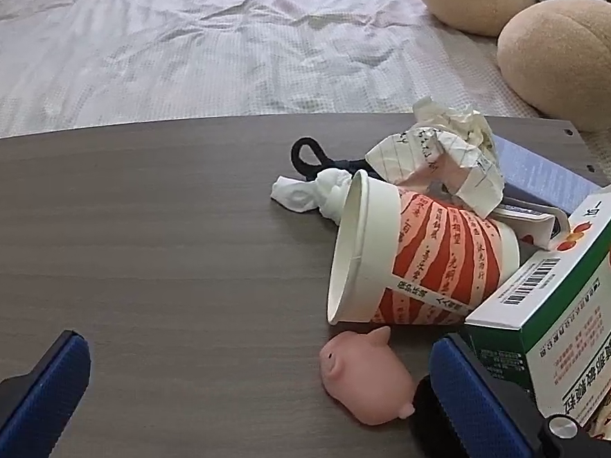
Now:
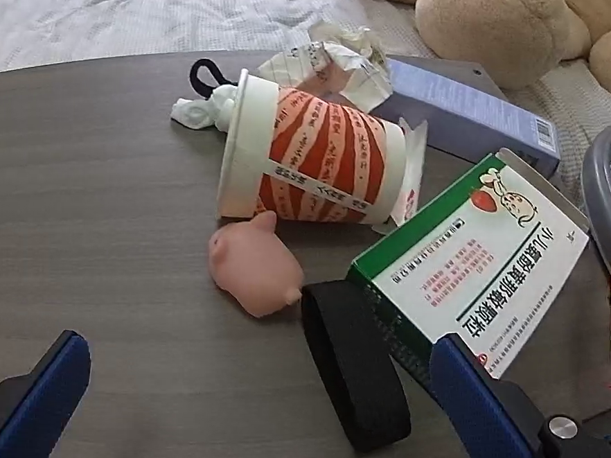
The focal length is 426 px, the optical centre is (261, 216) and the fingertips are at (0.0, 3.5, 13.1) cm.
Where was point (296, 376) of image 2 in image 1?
out of view
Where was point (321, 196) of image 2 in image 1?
[439, 306]
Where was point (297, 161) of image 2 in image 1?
[419, 275]
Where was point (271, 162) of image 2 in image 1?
[394, 277]
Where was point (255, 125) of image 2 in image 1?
[379, 238]
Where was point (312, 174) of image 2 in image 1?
[433, 287]
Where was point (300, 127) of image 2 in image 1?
[423, 240]
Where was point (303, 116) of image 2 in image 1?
[425, 228]
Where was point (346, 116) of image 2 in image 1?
[465, 223]
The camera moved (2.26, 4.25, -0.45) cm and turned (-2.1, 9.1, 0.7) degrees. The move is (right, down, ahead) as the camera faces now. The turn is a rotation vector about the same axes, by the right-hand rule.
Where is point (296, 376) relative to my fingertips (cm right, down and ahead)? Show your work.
Same point in image 1: out of view, so can't triangulate
Depth by eye ~ 17.0 cm
Right of the camera ~ 1.5 cm
Down from the camera ~ 6.7 cm
From the fingertips = (right, down, depth) - fingertips = (1.5, 6.7, 17.0) - (0.0, 3.5, 13.1) = (1.5, 3.2, 3.9) cm
If I closed now, would that point be between the fingertips? no
